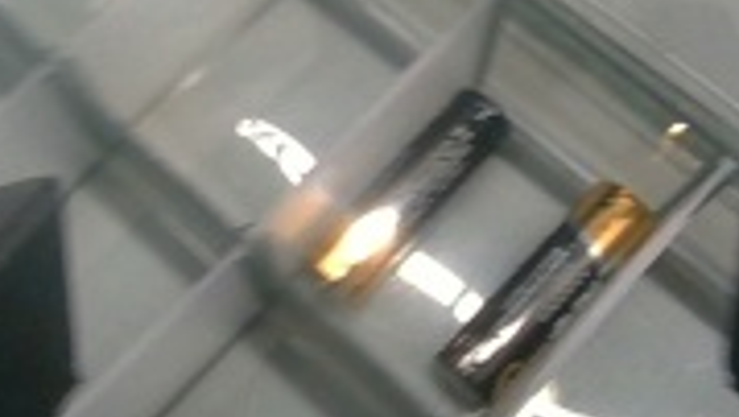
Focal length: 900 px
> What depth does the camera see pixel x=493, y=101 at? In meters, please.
About 0.179 m
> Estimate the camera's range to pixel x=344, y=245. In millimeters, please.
About 169 mm
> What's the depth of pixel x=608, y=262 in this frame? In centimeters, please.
About 16.8 cm
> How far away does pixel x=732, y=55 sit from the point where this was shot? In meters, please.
About 0.193 m
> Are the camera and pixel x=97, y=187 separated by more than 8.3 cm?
Yes
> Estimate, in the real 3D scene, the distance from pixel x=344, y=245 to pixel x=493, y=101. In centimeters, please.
About 4.2 cm
